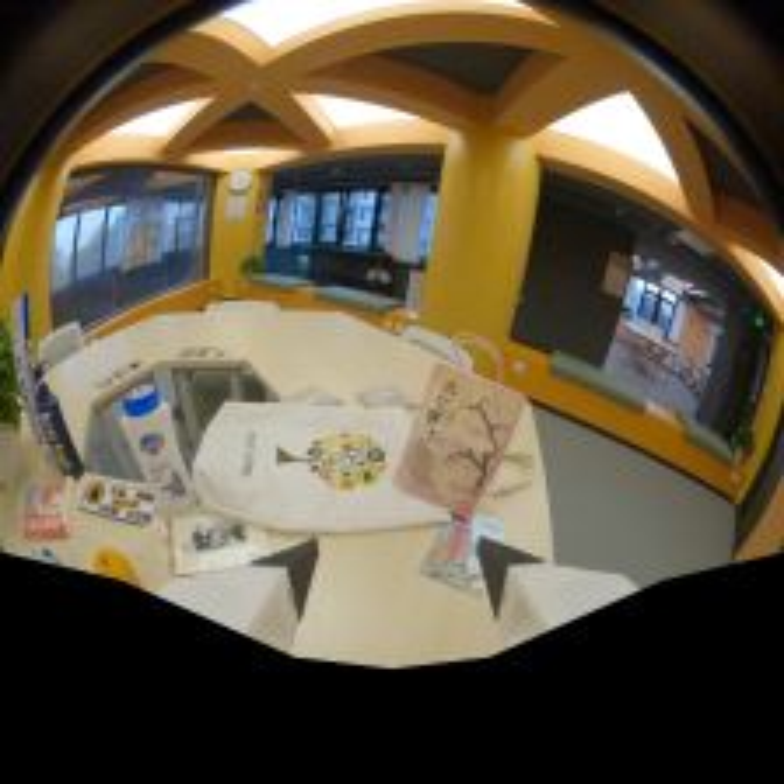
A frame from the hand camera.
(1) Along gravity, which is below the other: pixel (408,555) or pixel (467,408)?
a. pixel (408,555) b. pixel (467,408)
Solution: a
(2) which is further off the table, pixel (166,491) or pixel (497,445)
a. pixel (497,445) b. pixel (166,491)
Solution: a
